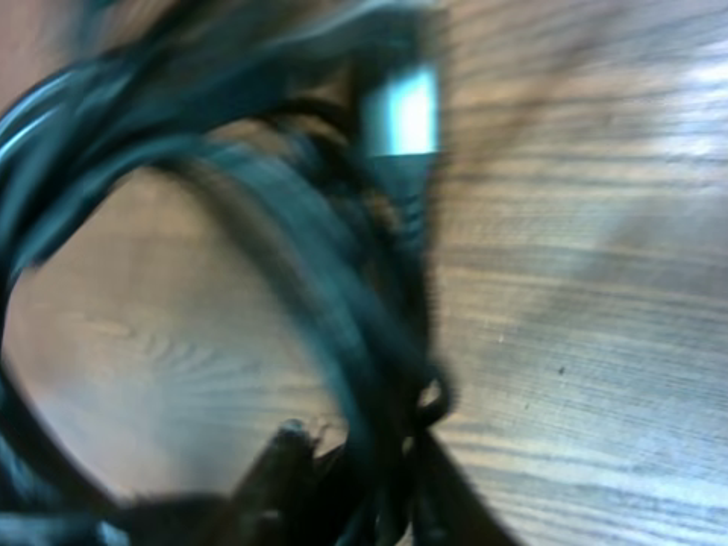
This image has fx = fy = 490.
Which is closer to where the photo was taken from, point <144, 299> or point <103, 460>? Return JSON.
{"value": "point <144, 299>"}
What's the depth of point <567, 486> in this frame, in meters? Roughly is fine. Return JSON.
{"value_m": 0.23}
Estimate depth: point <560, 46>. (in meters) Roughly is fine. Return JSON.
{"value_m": 0.19}
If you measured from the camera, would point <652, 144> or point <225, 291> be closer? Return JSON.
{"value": "point <652, 144>"}
